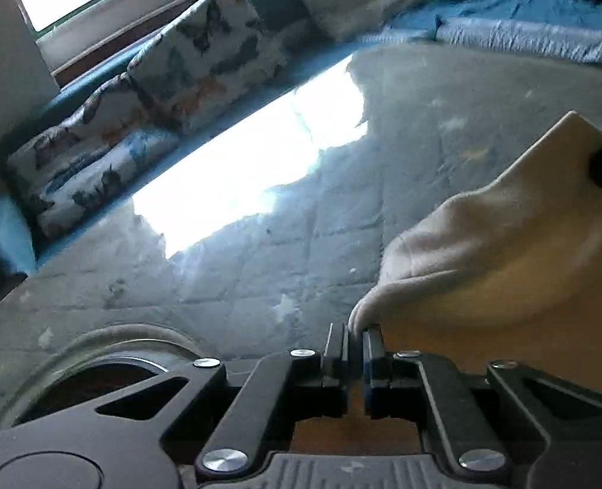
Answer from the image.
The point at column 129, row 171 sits one hundred forty-seven centimetres from the camera.
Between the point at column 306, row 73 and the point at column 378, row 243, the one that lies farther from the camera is the point at column 306, row 73.
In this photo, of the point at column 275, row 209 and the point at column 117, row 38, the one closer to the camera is the point at column 275, row 209.
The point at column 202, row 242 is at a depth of thirty-nine centimetres.
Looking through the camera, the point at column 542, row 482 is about five centimetres away.
